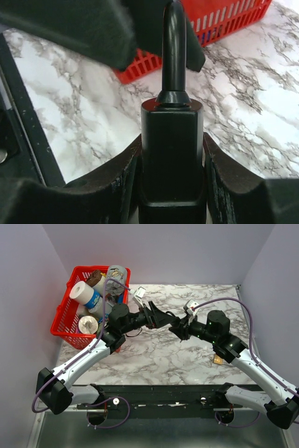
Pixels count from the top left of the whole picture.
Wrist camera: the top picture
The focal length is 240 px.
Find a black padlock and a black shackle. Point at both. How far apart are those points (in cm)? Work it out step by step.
Black padlock: pixel (172, 161), depth ≈ 9.6 cm
Black shackle: pixel (172, 45), depth ≈ 10.0 cm
Offset across the image ≈ 4.8 cm
Depth offset = 10.0 - 9.6 = 0.4 cm
Straight-line distance = sqrt(offset across the image^2 + depth offset^2) = sqrt(4.8^2 + 0.4^2) = 4.8 cm
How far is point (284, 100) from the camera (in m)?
0.488
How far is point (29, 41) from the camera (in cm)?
58.9
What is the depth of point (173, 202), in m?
0.098
